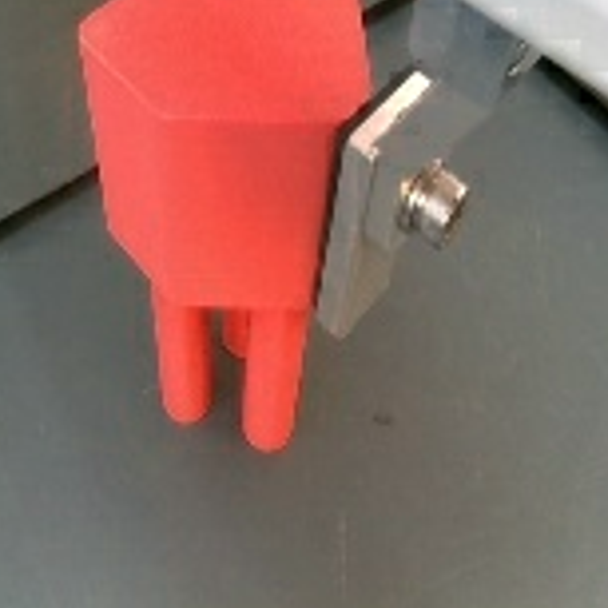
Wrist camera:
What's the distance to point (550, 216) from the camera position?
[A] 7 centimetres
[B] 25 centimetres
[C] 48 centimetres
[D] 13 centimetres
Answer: [B]
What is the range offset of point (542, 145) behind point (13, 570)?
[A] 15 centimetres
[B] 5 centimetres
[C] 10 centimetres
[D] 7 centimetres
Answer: [C]
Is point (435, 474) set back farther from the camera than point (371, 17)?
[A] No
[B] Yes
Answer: [A]
